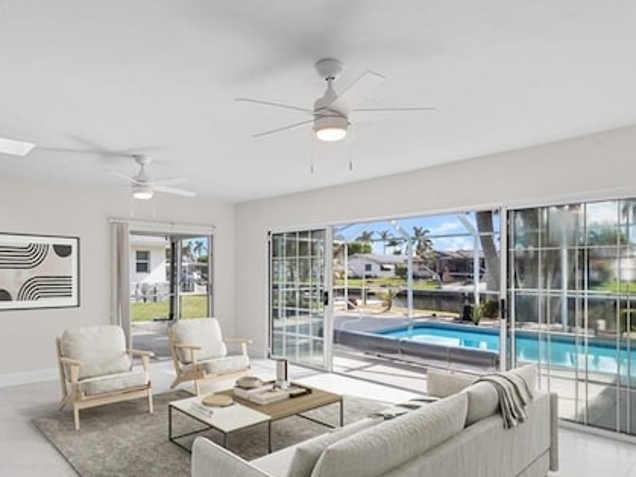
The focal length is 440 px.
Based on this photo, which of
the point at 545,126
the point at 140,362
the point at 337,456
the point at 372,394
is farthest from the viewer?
the point at 140,362

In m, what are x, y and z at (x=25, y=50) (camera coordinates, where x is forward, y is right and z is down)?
(2.32, -1.51, -0.95)

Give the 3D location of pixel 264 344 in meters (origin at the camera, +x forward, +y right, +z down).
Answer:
(6.82, -0.84, 1.67)

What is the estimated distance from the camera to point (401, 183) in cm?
522

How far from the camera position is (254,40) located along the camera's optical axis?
226cm

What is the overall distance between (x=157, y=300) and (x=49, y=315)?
2.79 meters

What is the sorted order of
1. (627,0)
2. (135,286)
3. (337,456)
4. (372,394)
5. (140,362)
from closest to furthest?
(337,456)
(627,0)
(372,394)
(140,362)
(135,286)

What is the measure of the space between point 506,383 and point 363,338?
6.15 metres

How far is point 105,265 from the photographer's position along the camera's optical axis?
5.95 meters

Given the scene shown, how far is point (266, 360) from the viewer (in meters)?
6.64

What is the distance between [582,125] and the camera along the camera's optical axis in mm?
3585

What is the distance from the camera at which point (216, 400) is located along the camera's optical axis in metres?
3.34

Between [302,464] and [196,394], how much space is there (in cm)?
322

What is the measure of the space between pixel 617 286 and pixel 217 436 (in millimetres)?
3544

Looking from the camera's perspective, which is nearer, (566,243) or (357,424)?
(357,424)

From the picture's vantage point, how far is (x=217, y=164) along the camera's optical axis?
473 cm

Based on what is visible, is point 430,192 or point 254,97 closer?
point 254,97

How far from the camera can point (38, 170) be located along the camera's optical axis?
16.4 ft

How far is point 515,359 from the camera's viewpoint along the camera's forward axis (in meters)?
4.22

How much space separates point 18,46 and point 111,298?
4284mm

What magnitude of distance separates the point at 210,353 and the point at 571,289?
372 cm

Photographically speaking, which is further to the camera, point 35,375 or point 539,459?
point 35,375

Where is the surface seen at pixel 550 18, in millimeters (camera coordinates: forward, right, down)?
(2116, 1056, -992)
